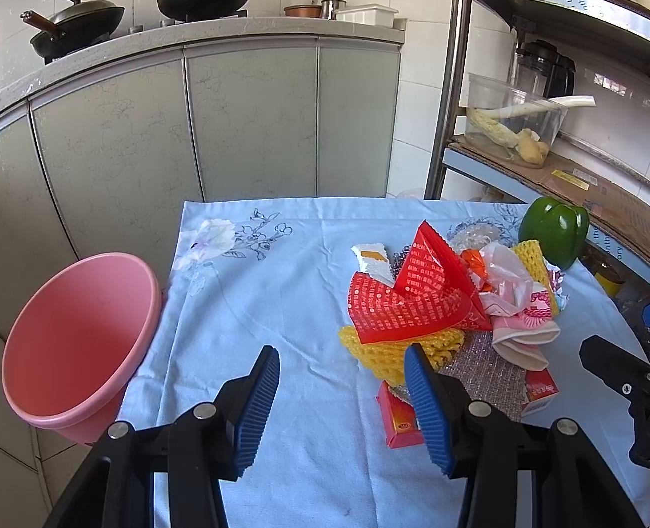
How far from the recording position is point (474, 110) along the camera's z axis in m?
0.545

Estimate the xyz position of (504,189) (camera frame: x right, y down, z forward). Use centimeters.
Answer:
(33.8, -14.5, 50.4)

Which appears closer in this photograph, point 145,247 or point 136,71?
point 136,71

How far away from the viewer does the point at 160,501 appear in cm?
12.9

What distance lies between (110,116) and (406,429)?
784 millimetres

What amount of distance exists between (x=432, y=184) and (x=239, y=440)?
669 millimetres

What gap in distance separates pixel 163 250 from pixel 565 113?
1042 millimetres

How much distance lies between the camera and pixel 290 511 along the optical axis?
0.454ft

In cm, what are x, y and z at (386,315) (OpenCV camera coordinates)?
(3.6, 3.0, 17.4)

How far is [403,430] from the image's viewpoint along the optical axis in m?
0.160

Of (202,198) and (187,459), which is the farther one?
(202,198)

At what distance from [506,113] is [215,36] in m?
0.689

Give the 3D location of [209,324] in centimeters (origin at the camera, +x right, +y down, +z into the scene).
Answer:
(-9.9, 5.1, 24.9)

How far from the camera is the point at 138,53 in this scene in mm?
478

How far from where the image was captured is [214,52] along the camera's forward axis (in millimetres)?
595

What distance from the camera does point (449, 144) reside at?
1.855ft

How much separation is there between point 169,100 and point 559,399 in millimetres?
867

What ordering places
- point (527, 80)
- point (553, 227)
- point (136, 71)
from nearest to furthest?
point (553, 227) → point (136, 71) → point (527, 80)

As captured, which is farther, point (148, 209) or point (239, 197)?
point (239, 197)

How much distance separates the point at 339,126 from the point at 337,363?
0.922 m

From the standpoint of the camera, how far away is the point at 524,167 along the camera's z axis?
1.607ft

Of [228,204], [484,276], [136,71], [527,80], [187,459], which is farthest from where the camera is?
[527,80]

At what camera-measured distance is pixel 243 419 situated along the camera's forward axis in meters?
0.074
